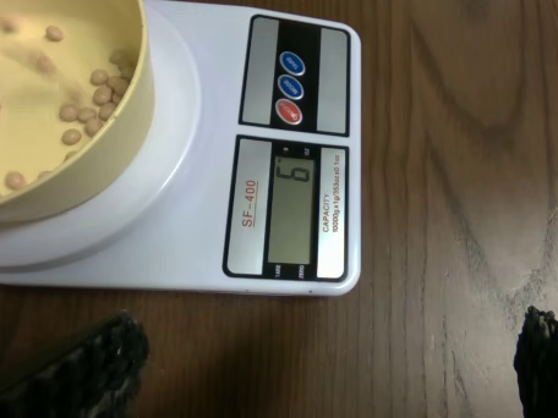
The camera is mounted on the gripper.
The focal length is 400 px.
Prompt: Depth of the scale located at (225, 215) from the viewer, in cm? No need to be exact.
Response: 18 centimeters

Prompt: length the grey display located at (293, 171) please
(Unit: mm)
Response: 50 millimeters

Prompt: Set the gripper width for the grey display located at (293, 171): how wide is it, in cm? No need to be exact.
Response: 2 centimeters

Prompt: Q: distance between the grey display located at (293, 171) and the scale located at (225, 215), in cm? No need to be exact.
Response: 4 centimeters

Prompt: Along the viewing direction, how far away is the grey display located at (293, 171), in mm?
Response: 193 millimeters

